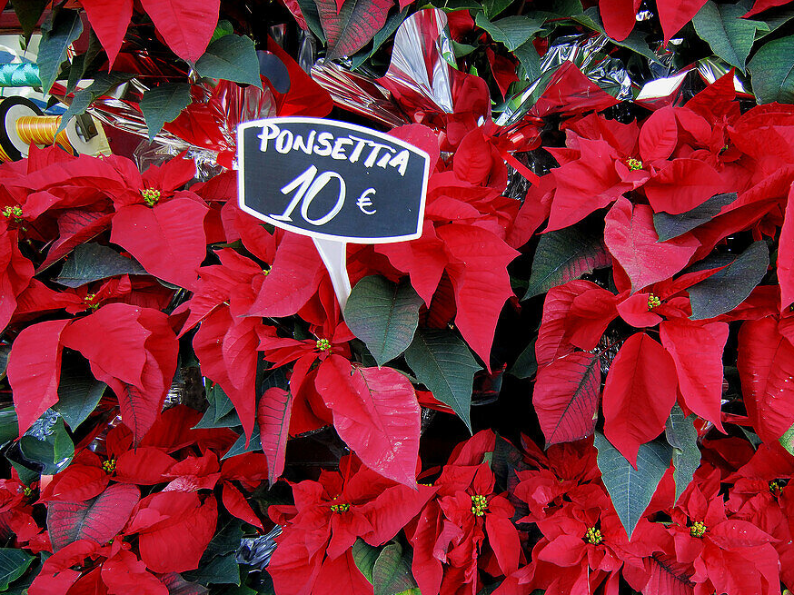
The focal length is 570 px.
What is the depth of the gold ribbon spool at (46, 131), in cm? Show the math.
Edges: (20, 138), (72, 148)
Physical span ~ 8.0 cm
Span in pixels = sqrt((72 - 20)**2 + (148 - 138)**2) = 53 px
Distance from the camera = focal length * physical span / span in pixels = 570 * 8.0 / 53 = 86.0 cm
